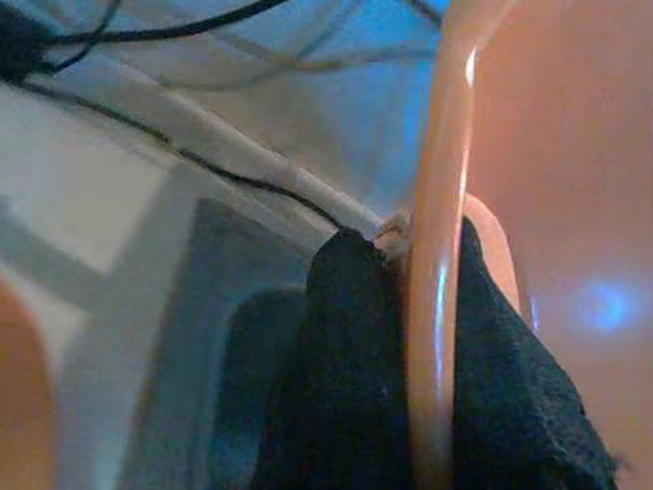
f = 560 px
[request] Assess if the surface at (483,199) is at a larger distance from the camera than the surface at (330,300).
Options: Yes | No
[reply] Yes
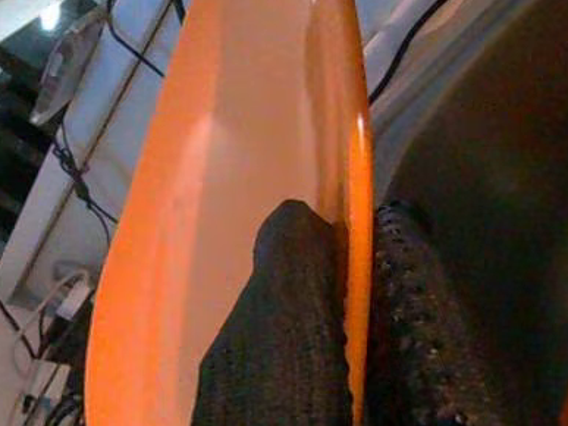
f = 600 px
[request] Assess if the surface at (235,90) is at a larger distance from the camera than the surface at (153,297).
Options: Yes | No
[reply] No
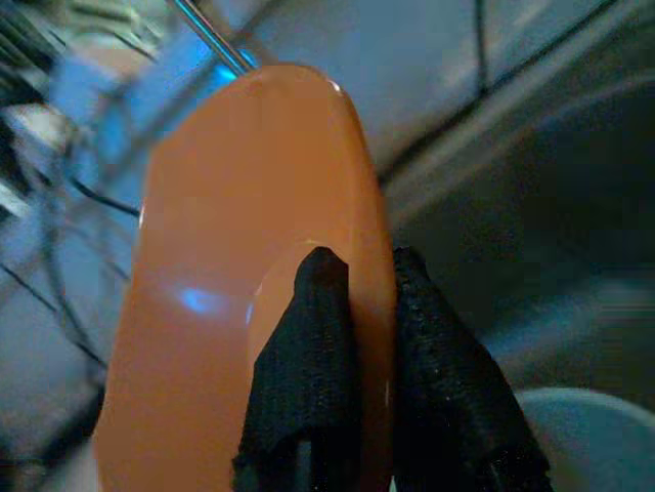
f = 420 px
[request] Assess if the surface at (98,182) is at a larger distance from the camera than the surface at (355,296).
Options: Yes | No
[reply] Yes
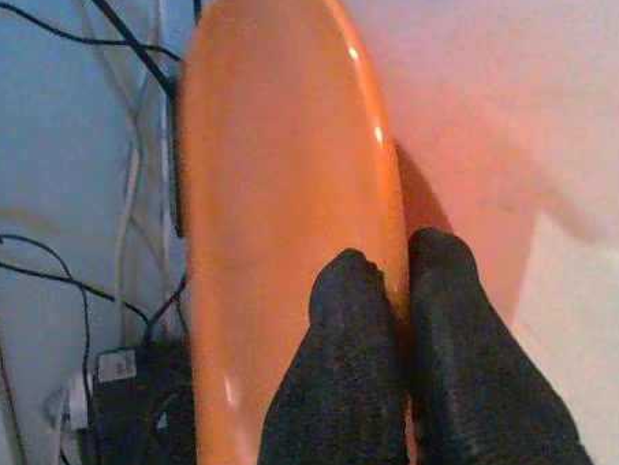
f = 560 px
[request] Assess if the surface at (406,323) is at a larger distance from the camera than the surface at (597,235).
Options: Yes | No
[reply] No
